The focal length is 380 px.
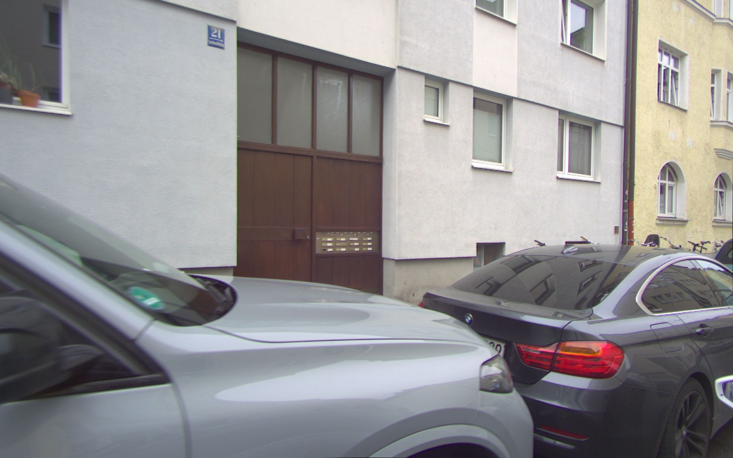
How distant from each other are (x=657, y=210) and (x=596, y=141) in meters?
4.21

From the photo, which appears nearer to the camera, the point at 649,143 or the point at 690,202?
the point at 649,143

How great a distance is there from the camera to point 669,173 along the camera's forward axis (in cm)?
1171

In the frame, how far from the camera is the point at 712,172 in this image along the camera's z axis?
13.1 m

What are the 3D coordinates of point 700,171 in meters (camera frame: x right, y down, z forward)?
(10.88, -1.90, 12.34)

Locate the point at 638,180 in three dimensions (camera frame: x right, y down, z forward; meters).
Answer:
(7.36, -1.34, 10.29)

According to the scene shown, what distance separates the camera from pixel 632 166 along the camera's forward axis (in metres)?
10.1

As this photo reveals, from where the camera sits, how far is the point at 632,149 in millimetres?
10106

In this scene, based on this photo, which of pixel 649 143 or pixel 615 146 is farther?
pixel 649 143

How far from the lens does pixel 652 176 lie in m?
10.8

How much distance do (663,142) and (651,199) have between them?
1.72m

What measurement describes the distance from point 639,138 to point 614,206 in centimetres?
231

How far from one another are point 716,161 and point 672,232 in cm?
394

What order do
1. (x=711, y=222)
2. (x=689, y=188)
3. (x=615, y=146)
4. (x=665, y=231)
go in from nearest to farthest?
(x=615, y=146), (x=665, y=231), (x=689, y=188), (x=711, y=222)

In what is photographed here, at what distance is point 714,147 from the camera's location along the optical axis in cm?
1263

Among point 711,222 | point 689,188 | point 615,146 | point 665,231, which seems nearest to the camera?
point 615,146

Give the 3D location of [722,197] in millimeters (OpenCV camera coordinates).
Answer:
(12820, -1188, 13664)

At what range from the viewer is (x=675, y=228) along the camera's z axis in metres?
11.5

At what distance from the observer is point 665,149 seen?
11.1 m

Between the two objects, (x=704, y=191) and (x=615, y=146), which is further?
(x=704, y=191)

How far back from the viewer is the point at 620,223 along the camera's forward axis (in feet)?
31.1

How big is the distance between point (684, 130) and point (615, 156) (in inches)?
169

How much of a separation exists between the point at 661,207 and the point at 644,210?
1.76m
